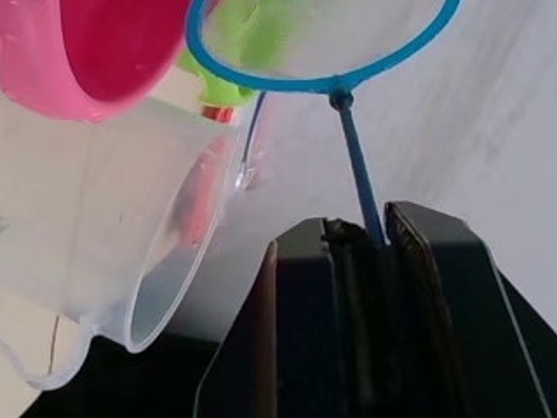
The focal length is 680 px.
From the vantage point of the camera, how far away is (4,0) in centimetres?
16.1

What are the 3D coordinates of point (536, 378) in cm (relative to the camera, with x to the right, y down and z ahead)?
(2.4, 1.6, 6.2)

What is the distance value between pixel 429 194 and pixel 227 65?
2.043ft

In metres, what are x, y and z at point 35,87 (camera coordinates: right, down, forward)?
(-0.063, -0.031, 0.182)

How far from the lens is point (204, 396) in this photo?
0.066 m

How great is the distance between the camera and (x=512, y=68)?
722 millimetres

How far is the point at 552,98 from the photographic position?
2.358ft

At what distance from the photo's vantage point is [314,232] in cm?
8.1

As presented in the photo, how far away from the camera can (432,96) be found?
0.755 meters

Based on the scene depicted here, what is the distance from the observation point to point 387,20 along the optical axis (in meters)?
0.194

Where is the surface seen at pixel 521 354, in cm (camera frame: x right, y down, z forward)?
(2.3, 1.4, 6.3)

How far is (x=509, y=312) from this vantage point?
0.218 ft

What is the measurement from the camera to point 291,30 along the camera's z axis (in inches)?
7.42

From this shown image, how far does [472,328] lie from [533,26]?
710 millimetres
